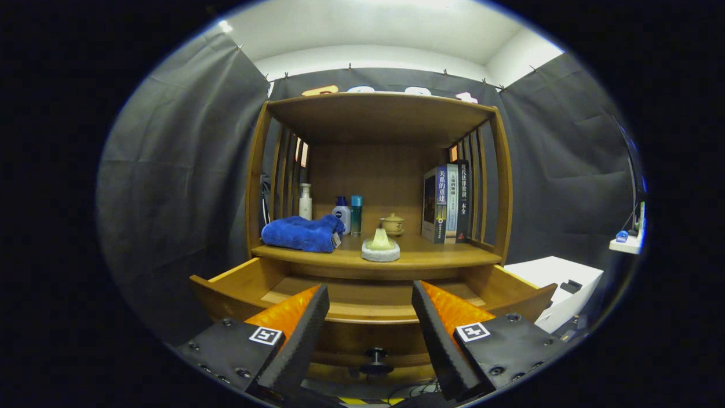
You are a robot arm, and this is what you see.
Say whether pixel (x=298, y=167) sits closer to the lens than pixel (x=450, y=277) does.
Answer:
no
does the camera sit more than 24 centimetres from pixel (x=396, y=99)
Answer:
yes
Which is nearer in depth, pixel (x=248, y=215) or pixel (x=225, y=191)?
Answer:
pixel (x=248, y=215)
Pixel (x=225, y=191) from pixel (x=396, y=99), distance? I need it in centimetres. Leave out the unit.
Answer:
102.6
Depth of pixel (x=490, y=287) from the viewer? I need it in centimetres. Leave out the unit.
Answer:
29.9
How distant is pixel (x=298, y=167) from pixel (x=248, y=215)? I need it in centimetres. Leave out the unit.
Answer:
30.8
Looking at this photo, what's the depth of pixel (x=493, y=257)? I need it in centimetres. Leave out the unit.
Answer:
32.5
